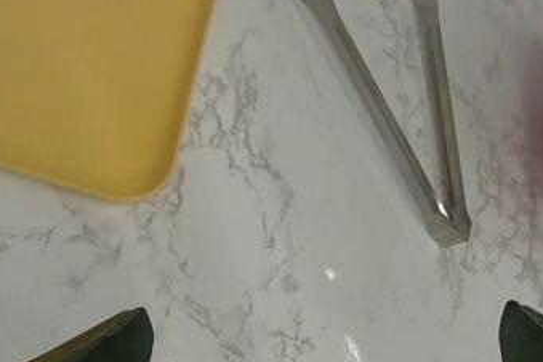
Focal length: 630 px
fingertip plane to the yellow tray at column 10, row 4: 255 mm
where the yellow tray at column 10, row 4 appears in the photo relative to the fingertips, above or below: Above
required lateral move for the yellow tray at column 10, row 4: Left
